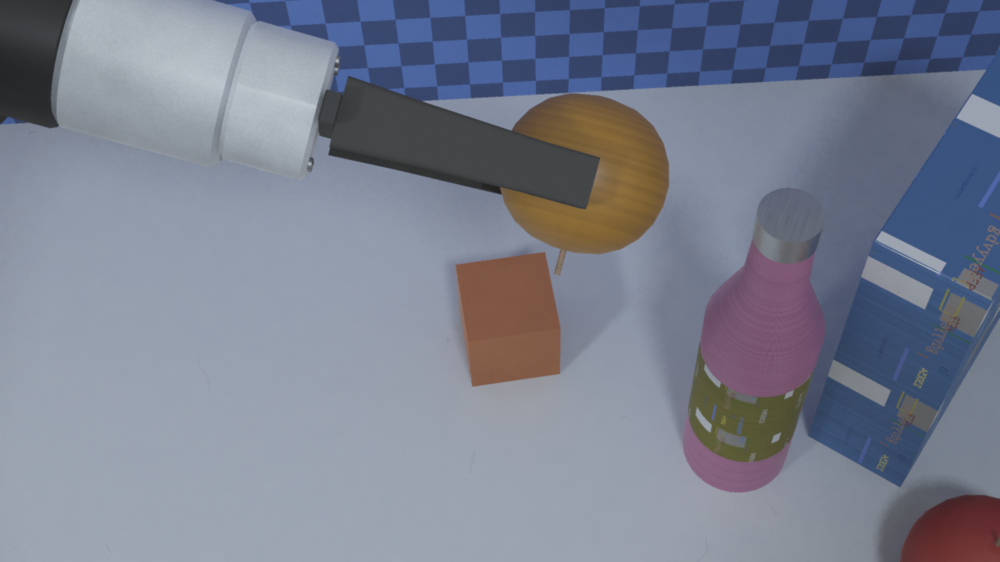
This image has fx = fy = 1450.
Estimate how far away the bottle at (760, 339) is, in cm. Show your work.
Actual span ≈ 5.8 cm
Opposite edges: (702, 328), (819, 351)
Apparent span = sqrt((819 - 702)^2 + (351 - 328)^2) = 119 px
Distance from the camera = focal length * actual span / apparent span = 1450 * 5.8 / 119 = 70.7 cm
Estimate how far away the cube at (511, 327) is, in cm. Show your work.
Actual span ≈ 7.4 cm
Opposite edges: (501, 258), (519, 379)
Apparent span = sqrt((519 - 501)^2 + (379 - 258)^2) = 122 px
Distance from the camera = focal length * actual span / apparent span = 1450 * 7.4 / 122 = 88.0 cm
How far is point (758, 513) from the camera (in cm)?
81.5
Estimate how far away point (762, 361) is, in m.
0.702
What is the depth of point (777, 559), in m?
0.800
